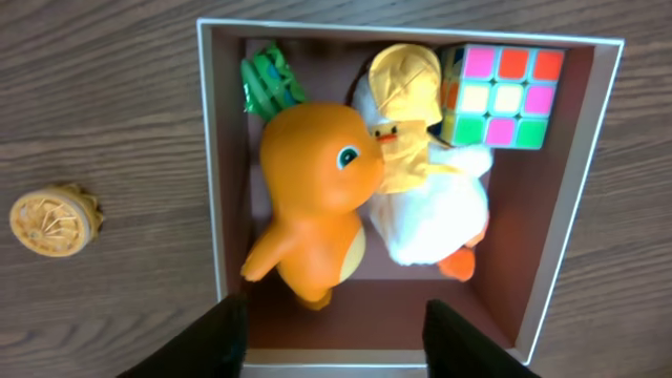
With +z pointing forward from the camera, does the orange toy at column 320, row 150 have the greater z coordinate compared with the yellow disc?
no
Which way does the yellow disc travel if it's shoved outward, away from the photo's middle, left or right?
left
Which horizontal direction in the image must a gripper holding the colour cube at column 500, row 78 go to deliver it to the yellow disc, right or left?
left
In a y-up frame laid over the photo, is the y component of the offset vector from the yellow disc toward the colour cube at column 500, row 78 positive or negative?
positive
In a depth visualization where nearer surfaces are drawn brighter, which would appear darker, the yellow disc or the orange toy at column 320, row 150?
the yellow disc
If the colour cube at column 500, row 78 slides left in the image, does the sideways gap between it and the orange toy at column 320, row 150 get smaller?
yes
